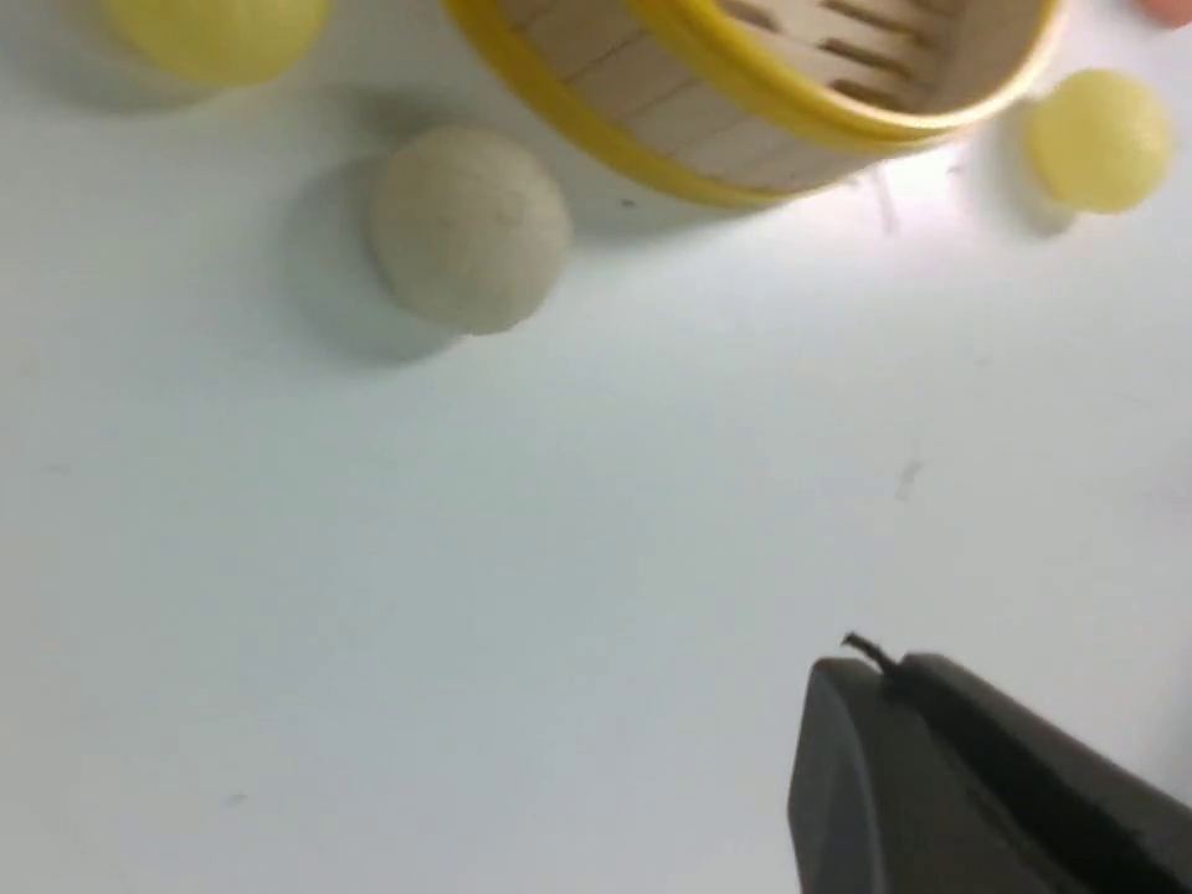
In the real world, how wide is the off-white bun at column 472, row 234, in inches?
2.0 inches

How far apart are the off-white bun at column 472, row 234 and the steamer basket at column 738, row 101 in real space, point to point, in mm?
82 millimetres

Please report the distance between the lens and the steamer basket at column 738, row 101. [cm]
28.8 centimetres

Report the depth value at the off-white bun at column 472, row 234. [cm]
26.6 centimetres

